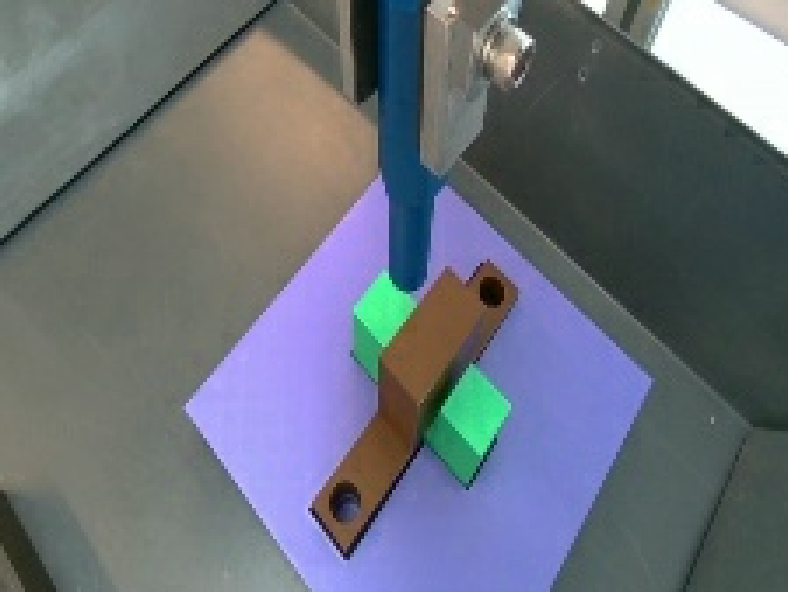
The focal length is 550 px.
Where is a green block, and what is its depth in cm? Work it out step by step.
Pixel: (471, 418)
Edge pixels: (446, 462), (491, 383)
Size in pixels = √((491 - 446)² + (462 - 383)²) = 91 px
Actual size ≈ 5.3 cm
Distance from the camera = focal length × actual size / size in pixels = 550 × 5.3 / 91 = 32.0 cm
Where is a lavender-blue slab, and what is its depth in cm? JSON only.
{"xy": [446, 572], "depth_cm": 32.8}
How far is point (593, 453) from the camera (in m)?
0.36
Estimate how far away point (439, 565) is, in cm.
33.0
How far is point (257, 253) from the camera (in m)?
0.48
